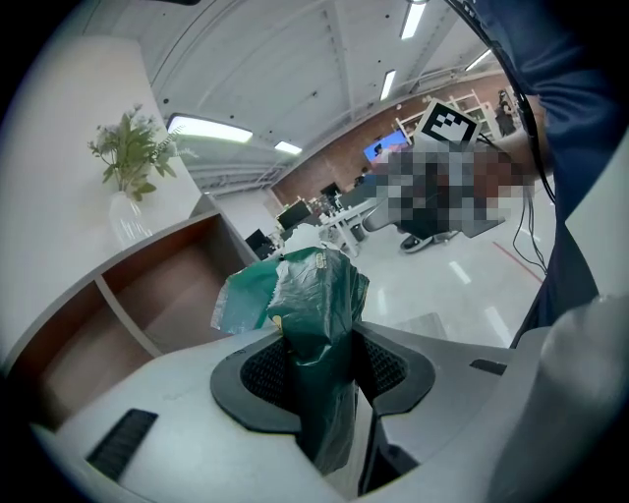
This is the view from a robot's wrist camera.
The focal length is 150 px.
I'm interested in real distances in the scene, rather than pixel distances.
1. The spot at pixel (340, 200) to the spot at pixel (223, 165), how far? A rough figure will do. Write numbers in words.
two hundred forty centimetres
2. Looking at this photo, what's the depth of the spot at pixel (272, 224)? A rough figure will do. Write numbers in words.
four hundred eighty-seven centimetres
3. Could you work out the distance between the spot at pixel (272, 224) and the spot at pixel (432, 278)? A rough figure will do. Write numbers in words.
four hundred sixty-four centimetres
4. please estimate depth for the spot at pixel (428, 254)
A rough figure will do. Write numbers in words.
one hundred fifty-one centimetres
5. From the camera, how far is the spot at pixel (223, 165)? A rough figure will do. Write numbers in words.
two hundred forty-two centimetres
